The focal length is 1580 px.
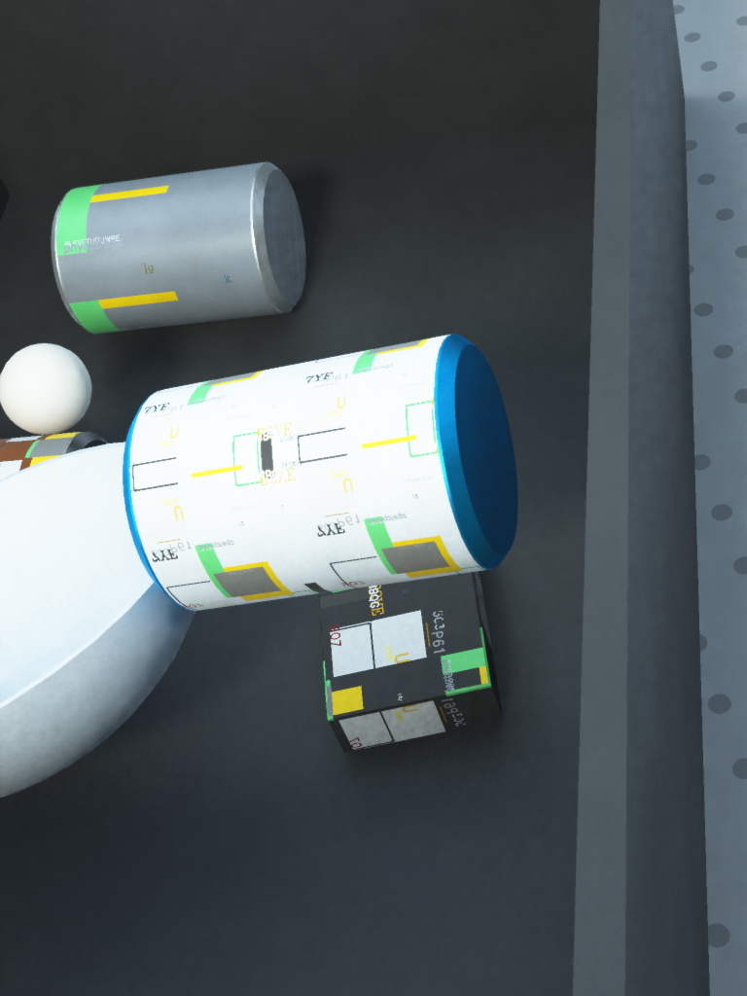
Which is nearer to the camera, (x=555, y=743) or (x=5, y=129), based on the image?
(x=555, y=743)

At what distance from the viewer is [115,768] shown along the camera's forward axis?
2.113ft

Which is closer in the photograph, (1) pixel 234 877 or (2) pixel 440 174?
(1) pixel 234 877

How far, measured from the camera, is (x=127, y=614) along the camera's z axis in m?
0.504

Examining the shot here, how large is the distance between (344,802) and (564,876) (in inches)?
3.61

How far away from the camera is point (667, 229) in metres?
0.616

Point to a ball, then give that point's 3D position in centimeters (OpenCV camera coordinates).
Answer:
[45, 389], at (-13.9, -4.6, 66.9)

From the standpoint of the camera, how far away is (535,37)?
31.62 inches

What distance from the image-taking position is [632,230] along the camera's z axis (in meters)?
0.460

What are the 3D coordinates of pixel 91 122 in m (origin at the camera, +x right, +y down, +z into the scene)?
(-0.156, -0.209, 0.876)

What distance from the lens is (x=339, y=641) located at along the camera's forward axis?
62.4 centimetres

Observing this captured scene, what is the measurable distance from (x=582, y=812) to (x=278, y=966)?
0.266 m

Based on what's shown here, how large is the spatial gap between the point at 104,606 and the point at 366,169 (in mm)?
332

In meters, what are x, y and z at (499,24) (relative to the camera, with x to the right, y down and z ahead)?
(0.064, -0.240, 0.800)

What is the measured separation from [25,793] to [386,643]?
0.164m

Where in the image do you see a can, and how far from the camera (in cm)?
[323,476], 46.7 cm

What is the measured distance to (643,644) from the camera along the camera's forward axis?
1.306 ft

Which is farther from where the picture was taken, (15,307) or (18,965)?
(15,307)

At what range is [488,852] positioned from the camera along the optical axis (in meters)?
0.579
